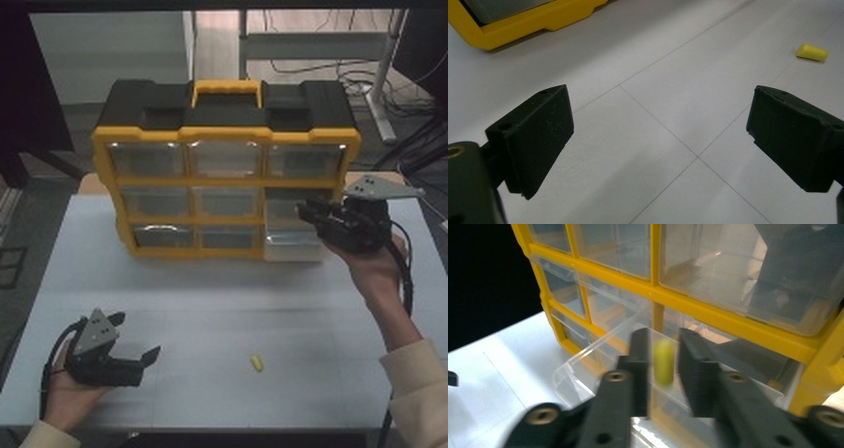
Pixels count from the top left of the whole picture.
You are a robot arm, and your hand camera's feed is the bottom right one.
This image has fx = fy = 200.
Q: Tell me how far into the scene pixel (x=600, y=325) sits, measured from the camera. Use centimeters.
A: Depth: 28.3 cm.
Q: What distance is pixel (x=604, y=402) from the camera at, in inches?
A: Estimated at 2.3 in.
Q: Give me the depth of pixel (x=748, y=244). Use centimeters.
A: About 11.7 cm.
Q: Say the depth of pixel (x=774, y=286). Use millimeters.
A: I'd say 117 mm.
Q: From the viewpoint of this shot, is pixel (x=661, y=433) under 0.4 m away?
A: yes
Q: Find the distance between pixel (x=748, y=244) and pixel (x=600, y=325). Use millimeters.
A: Just about 210 mm.
